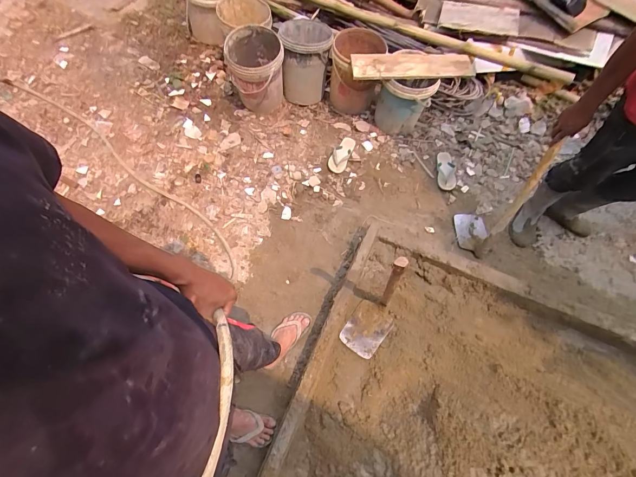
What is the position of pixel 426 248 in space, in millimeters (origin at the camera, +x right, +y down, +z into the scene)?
(484, 45, 1436)

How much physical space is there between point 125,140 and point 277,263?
1108 millimetres

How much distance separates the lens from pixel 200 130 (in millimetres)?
1839

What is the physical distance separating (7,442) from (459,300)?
59.12 inches

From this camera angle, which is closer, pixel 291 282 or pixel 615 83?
pixel 615 83

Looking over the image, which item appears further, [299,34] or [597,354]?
[299,34]

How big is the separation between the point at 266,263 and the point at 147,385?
1.261m

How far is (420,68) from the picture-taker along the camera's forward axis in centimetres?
159.1

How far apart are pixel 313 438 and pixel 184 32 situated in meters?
2.467

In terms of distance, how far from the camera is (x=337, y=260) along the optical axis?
1.526 metres

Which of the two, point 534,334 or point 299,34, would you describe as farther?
point 299,34

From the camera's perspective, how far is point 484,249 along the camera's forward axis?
5.040ft

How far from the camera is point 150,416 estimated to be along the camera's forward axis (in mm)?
261

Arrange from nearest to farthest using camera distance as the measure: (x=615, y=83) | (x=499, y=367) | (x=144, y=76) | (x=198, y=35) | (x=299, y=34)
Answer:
(x=615, y=83) → (x=499, y=367) → (x=299, y=34) → (x=144, y=76) → (x=198, y=35)

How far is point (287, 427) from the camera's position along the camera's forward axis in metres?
1.088

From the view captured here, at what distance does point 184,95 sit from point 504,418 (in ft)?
7.388

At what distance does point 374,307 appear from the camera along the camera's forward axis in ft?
4.636

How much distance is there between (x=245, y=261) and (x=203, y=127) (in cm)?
87.5

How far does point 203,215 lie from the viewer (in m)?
1.598

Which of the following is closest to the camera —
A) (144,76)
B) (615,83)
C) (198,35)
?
(615,83)

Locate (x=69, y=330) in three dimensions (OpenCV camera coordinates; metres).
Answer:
(-0.147, 0.054, 0.189)

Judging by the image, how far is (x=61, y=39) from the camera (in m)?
2.000

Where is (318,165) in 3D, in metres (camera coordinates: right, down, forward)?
(0.005, -0.414, 1.822)
